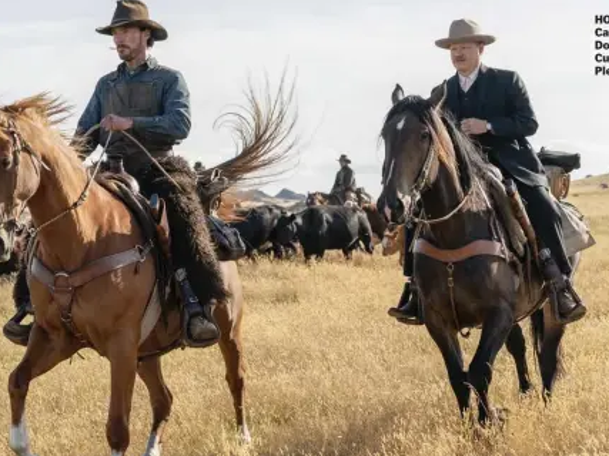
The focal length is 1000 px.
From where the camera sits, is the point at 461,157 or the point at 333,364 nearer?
the point at 461,157

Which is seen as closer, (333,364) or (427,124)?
(427,124)

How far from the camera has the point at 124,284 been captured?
20.6ft

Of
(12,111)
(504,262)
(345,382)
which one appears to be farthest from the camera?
(345,382)

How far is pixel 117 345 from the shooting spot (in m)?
6.17

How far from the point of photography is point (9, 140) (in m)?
5.50

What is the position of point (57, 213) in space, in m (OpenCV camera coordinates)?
(-1.51, -0.09, 6.06)

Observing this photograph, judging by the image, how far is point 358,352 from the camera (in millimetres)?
10954

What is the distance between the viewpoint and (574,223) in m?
8.14

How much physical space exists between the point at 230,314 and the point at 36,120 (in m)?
2.42

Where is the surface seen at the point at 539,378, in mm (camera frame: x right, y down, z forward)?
(2249, 1439, 9578)

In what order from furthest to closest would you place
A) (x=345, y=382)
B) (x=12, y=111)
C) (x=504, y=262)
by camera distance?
(x=345, y=382), (x=504, y=262), (x=12, y=111)

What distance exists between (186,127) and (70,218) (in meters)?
1.49

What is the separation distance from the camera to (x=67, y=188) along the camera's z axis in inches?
239

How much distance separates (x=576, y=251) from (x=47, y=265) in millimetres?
4466

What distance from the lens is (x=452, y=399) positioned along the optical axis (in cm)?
826

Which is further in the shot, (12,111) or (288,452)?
(288,452)

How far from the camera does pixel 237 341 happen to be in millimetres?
8029

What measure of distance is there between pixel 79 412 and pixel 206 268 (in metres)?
2.81

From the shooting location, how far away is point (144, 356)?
7.06 meters

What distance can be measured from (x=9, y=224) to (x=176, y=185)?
5.98ft

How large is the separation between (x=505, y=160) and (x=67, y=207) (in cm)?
347

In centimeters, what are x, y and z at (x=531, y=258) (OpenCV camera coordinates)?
(169, 23, 748)
